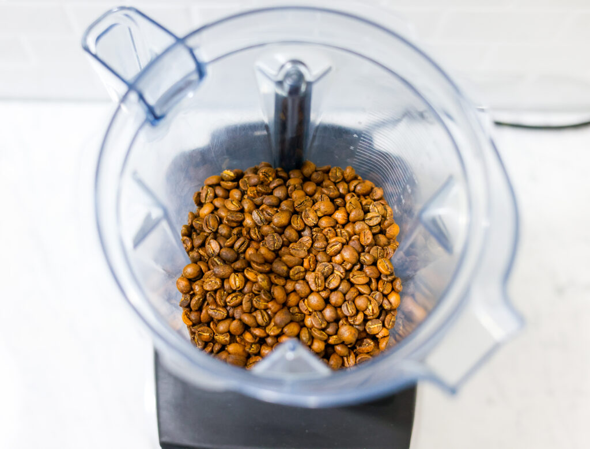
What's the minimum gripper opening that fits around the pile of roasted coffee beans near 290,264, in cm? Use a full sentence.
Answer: To fit around the pile of roasted coffee beans near 290,264, the fingers should spread 10.0 cm.
